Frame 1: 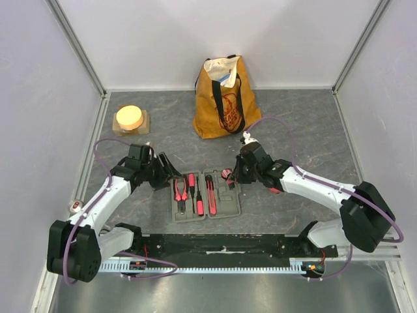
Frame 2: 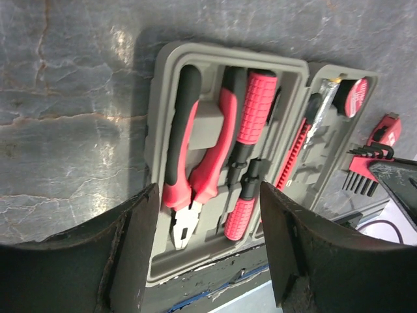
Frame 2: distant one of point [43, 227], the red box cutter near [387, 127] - the red box cutter near [387, 127]
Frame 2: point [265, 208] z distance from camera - 13.3 cm
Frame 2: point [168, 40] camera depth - 14.8 cm
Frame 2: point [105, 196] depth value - 17.8 cm
